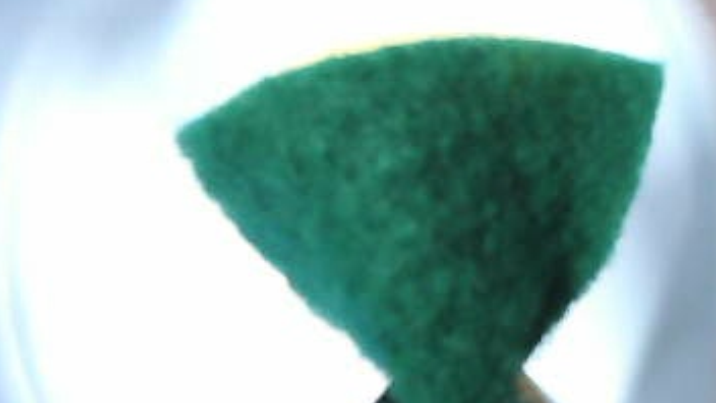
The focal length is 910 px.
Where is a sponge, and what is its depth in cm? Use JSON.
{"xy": [436, 190], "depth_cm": 9.8}
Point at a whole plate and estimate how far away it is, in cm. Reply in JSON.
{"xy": [139, 385], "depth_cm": 26.6}
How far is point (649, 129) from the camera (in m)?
0.123
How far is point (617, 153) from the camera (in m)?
0.113
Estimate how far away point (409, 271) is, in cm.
9.7
